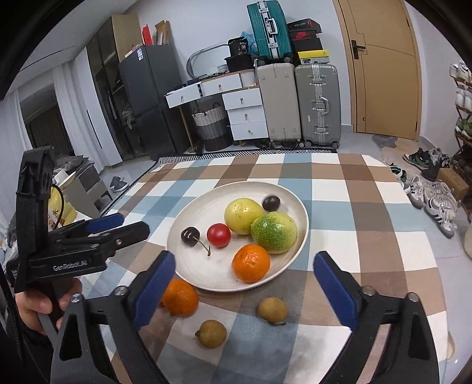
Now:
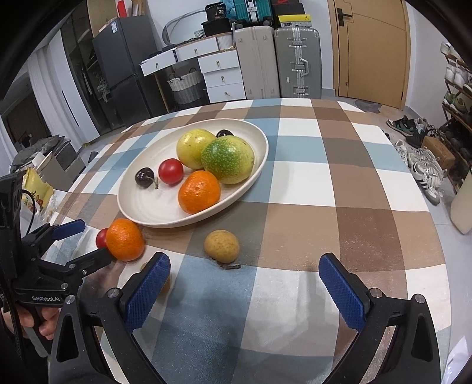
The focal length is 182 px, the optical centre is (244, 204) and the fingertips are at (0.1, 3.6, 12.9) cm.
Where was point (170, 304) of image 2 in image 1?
[226, 354]
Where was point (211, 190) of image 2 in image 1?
[264, 264]
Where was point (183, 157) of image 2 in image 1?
[231, 224]
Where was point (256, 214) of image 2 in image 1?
[297, 281]
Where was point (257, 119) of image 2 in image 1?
[291, 179]
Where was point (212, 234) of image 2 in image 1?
[266, 301]
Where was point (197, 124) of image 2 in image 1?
[239, 185]
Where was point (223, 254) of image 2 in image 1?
[274, 316]
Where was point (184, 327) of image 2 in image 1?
[237, 370]
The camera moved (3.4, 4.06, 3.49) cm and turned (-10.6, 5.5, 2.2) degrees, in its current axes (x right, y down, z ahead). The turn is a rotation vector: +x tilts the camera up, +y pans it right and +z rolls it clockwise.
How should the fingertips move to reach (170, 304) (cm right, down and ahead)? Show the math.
Same point in image 1: (226, 354)
Lens distortion: too large to triangulate
Depth ≈ 12.8 cm
Right of the camera ≈ -6.3 cm
Down from the camera ≈ 8.4 cm
Offset = (right, down, depth) - fingertips = (-6.3, 8.4, 12.8) - (0.1, 3.6, 12.9) = (-6.4, 4.8, -0.1) cm
Between the fingers? no
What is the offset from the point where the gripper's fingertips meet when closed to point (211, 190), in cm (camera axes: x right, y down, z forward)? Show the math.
Same point in image 1: (264, 264)
Lens distortion: small
With the camera's turn undone = (264, 264) rotated by (10.6, -5.5, -2.2) degrees = (247, 228)
Shift in y = 228 - 190 = 38 px
Pixels from centre = 228 - 204 = 24 px
Depth = (focal length × move down - pixels from centre × move ahead) / shift = (182 × 4.06 - 24 × 3.49) / 38 = (738.92 - 83.76) / 38 = 655.16 / 38 = 17.2 cm
Right of the camera = (x - centre x) × depth / focal length = (211 - 244) × 17.2 / 182 = -3.1 cm
Down from the camera = (y - centre y) × depth / focal length = (190 - 204) × 17.2 / 182 = -1.3 cm
Offset = (right, down, depth) - fingertips = (-3.1, -1.3, 17.2) - (0.1, 3.6, 12.9) = (-3.2, -4.9, 4.3) cm
Between the fingers? no
